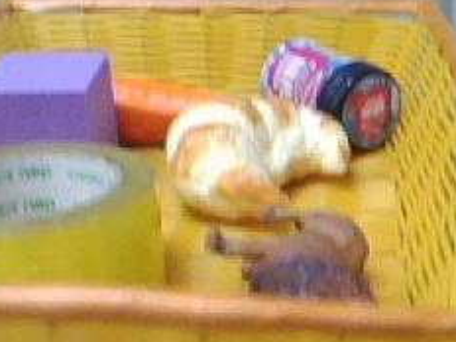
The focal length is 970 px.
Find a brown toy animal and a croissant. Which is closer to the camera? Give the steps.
Brown toy animal: at (317, 260), depth ≈ 35.3 cm
Croissant: at (234, 146), depth ≈ 46.5 cm
Compare the depths: 35.3 < 46.5
Closer to the camera: brown toy animal
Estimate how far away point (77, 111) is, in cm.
47.9
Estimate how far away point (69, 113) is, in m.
0.479
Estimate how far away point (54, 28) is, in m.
0.626
